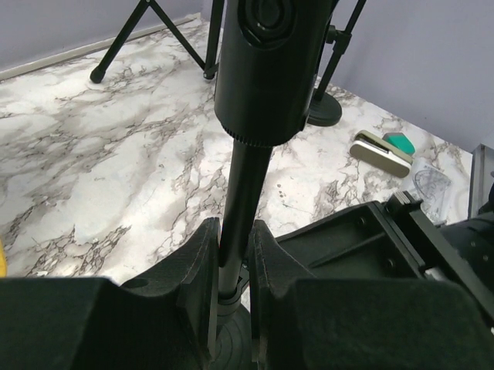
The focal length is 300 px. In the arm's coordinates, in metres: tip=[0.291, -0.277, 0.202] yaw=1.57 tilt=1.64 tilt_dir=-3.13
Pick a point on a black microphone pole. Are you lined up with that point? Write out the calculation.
Black microphone pole: at (241, 200)
Spot straight below the gripper: (200, 343)
Gap right in the picture ≈ -0.005 m, ignoring height (the point only appears right of the landing spot because of the viewpoint)
Gap up in the picture ≈ -0.020 m, ignoring height (the point only appears above the landing spot because of the viewpoint)
Picture right, in the arm's axes = (cos(yaw), sin(yaw)) = (cos(1.57), sin(1.57)) = (0.001, 1.000)
Picture up, in the arm's axes = (-sin(yaw), cos(yaw)) = (-1.000, 0.001)
Move = gap right × picture right + gap up × picture up = -0.005 × (0.001, 1.000) + (-0.020) × (-1.000, 0.001) = (0.020, -0.005) m
New position = tip + move = (0.291, -0.277) + (0.020, -0.005) = (0.311, -0.282) m
Distance to move = √(0.020² + (-0.005)²) = 0.021 m
Lined up (within 0.02 m)? 0.021 ≥ 0.02, so no
